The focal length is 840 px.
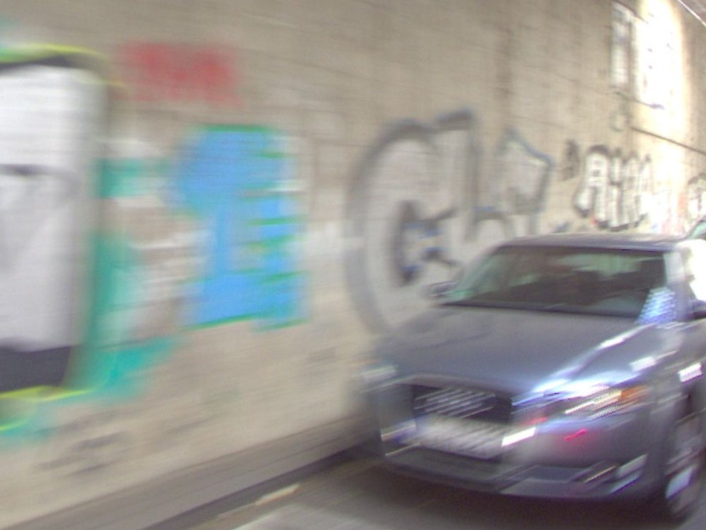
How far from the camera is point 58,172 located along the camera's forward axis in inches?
153

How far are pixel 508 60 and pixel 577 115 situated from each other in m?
2.10

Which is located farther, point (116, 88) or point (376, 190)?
point (376, 190)

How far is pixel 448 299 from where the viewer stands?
18.8 ft

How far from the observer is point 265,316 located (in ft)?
17.5

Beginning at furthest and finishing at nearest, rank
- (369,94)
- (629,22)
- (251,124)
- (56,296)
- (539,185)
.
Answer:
(629,22)
(539,185)
(369,94)
(251,124)
(56,296)

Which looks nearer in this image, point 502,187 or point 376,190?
point 376,190

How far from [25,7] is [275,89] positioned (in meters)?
1.95

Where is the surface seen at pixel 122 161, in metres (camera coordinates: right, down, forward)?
(-1.19, -0.51, 4.20)

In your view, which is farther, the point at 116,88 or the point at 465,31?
the point at 465,31

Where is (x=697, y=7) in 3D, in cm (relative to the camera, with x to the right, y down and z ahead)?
(594, -436, 1572)

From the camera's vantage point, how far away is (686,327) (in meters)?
4.97

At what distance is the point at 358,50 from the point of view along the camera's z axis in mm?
6175

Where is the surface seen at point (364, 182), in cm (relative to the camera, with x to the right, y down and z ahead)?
(8, -59, 632)

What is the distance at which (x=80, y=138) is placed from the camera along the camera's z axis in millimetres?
3972

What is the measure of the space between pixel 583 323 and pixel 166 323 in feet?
7.42

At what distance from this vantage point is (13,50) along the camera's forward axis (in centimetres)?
360

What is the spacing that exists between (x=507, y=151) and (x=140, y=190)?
16.7 ft

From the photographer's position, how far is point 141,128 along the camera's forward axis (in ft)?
14.2

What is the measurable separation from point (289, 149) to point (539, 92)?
458 cm

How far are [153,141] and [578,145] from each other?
700 centimetres

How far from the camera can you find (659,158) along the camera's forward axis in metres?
13.7

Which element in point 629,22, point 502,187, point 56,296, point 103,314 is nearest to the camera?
point 56,296
